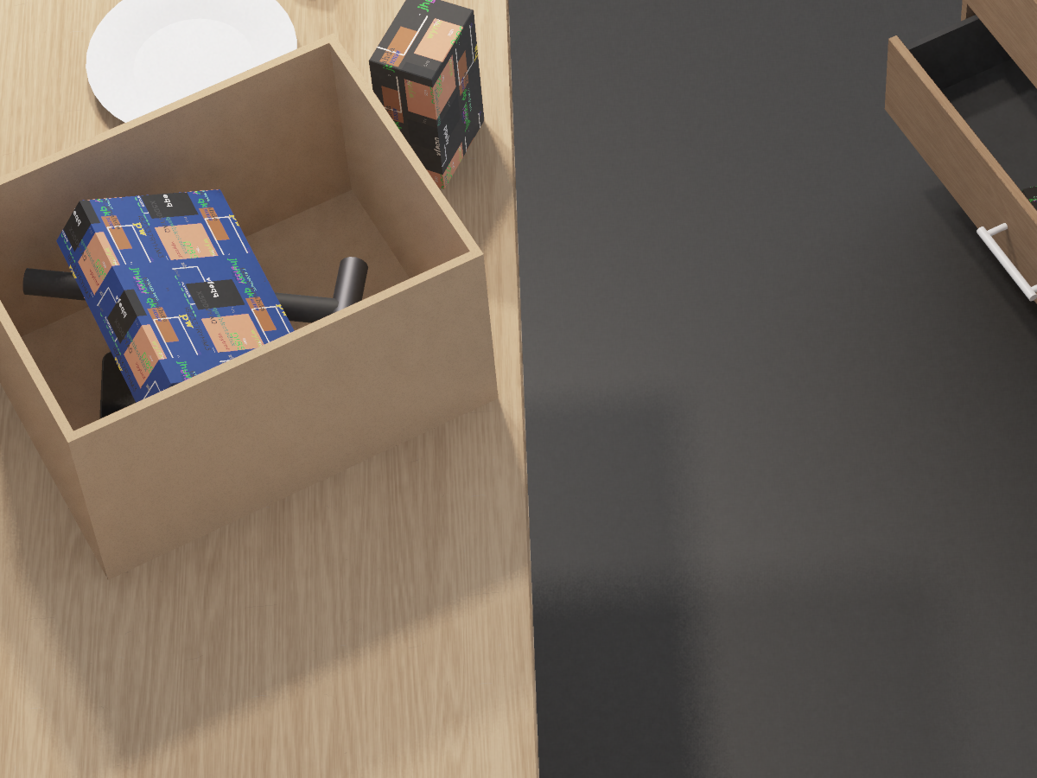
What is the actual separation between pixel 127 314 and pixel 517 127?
1.60 m

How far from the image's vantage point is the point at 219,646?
9.707 ft

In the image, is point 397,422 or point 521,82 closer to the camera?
point 397,422

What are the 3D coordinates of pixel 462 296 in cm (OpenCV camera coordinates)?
(-5.0, -8.2, 295.2)

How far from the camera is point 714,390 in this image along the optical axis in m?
4.19

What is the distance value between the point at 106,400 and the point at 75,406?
0.03 m

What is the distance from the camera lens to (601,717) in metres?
3.92

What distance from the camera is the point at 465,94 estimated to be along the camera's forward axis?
3.22 metres

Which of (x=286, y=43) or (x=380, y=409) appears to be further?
(x=286, y=43)

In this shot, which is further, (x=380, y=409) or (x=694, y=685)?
(x=694, y=685)

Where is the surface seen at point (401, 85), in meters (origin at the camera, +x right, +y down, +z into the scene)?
(-0.111, -0.287, 3.140)

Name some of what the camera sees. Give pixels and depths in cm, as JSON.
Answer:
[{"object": "box", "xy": [170, 284], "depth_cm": 294.9}]

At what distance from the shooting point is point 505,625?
9.694ft

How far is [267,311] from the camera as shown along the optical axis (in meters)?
2.99

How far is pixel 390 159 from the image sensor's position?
304.9cm

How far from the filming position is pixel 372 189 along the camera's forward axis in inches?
124.61

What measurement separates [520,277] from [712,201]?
27.7 cm

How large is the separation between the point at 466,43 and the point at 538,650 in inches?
40.87
